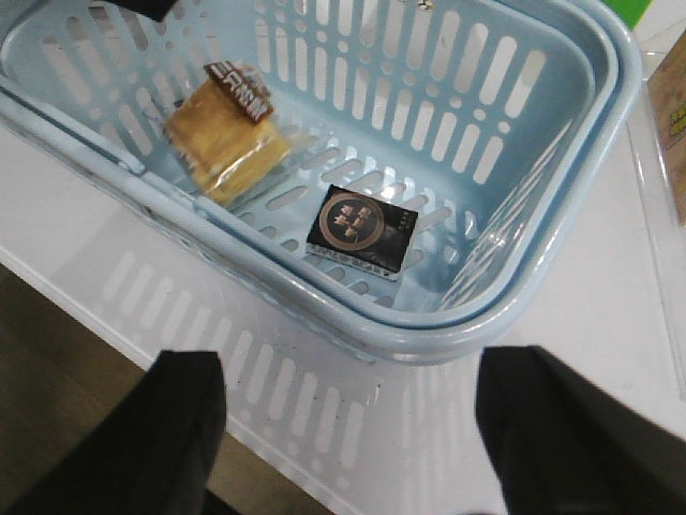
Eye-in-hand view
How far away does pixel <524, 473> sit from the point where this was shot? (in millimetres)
roughly 86 millimetres
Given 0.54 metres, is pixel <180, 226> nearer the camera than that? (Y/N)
Y
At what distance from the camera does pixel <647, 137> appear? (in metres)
roughly 0.476 metres
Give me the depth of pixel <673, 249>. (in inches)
roughly 16.9 inches
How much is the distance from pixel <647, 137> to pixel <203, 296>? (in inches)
roughly 16.1 inches
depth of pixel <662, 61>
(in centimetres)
roughly 47.6 centimetres
